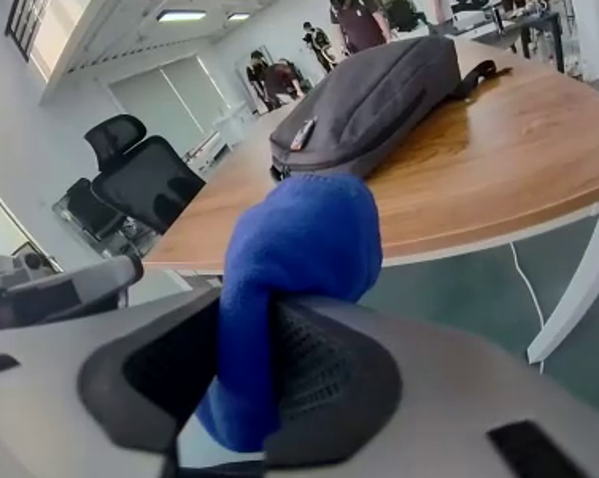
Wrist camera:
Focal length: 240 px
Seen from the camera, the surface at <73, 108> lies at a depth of 84.0 in.
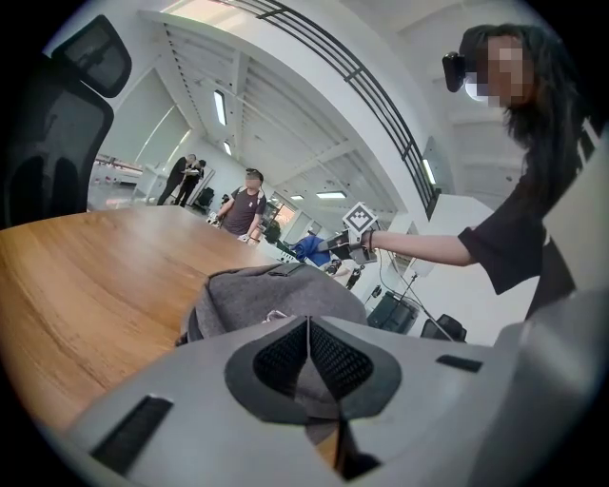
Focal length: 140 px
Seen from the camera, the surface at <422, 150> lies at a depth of 90.8 in.
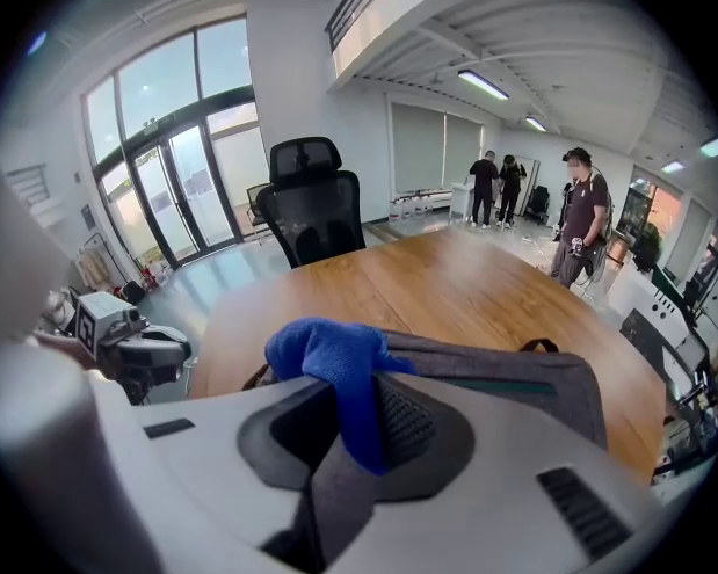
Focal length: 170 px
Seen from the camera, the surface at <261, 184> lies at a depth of 106.4 in.
